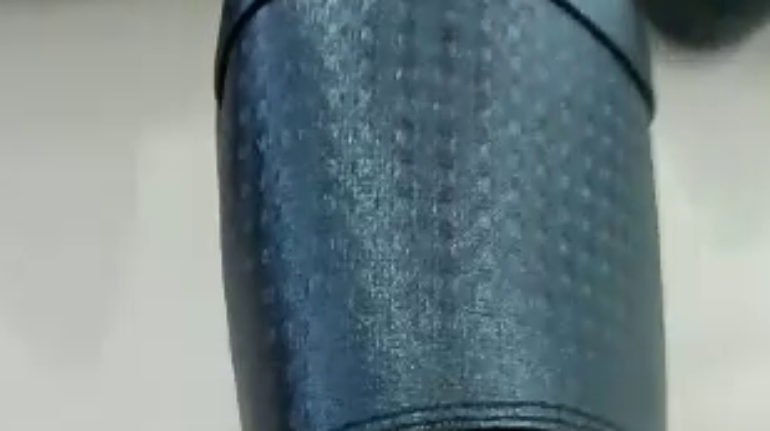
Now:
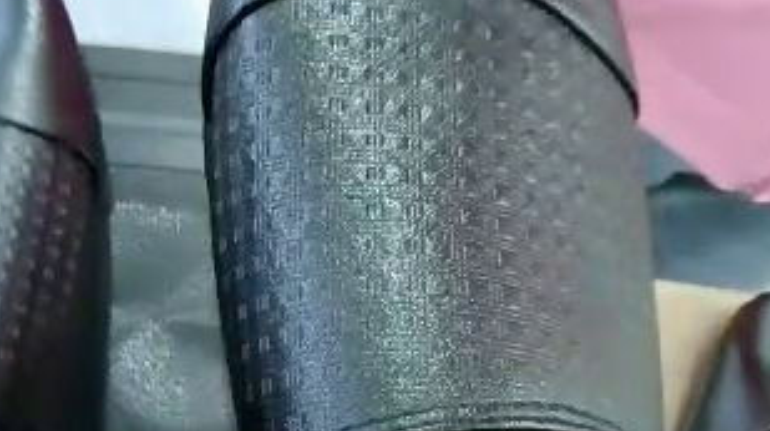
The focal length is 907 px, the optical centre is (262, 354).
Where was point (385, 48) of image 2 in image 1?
moved
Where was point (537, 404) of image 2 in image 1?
moved
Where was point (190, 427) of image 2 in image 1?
out of view
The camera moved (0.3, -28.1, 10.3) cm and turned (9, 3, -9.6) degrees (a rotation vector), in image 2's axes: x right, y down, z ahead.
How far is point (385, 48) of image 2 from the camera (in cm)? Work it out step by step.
Match in image 1: it moved, so can't triangulate
Estimated depth ≈ 11.5 cm
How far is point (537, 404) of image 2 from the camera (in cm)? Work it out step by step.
Match in image 1: it moved, so can't triangulate
Estimated depth ≈ 10.5 cm
